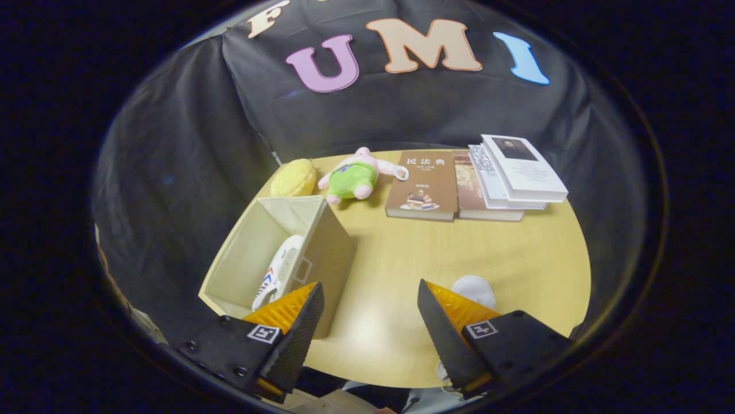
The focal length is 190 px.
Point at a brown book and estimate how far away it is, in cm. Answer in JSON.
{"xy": [422, 185], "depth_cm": 46.6}
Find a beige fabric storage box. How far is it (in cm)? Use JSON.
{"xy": [329, 253], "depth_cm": 32.3}
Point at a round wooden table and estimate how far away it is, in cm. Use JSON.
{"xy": [459, 253], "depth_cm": 35.5}
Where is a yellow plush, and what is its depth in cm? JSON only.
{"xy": [294, 177], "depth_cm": 54.1}
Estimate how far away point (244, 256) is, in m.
0.332
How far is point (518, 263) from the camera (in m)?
0.294
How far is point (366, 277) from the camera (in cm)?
37.1
